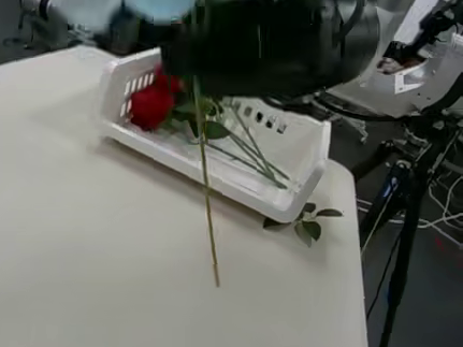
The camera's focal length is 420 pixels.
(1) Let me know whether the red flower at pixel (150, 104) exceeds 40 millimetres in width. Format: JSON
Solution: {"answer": true}
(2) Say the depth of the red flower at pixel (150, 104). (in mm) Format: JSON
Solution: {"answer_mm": 726}
